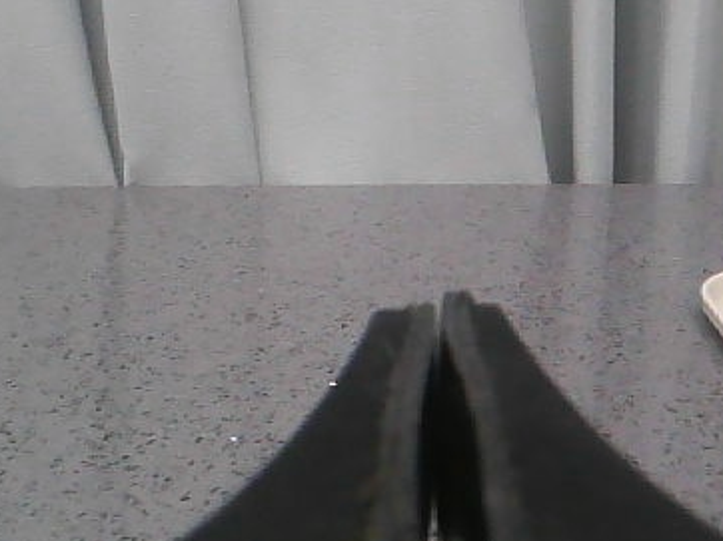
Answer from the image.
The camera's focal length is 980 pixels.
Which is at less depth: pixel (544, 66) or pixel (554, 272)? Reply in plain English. Between pixel (544, 66) and pixel (554, 272), the one more in the foreground is pixel (554, 272).
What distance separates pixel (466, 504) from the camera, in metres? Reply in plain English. The depth of pixel (466, 504) is 0.094 meters.
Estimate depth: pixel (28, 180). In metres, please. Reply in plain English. Pixel (28, 180) is at a depth of 0.642 meters.
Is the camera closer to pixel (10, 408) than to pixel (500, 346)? no
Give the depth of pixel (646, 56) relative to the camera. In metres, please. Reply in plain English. Seen from the camera, pixel (646, 56) lies at a depth of 0.622 meters.
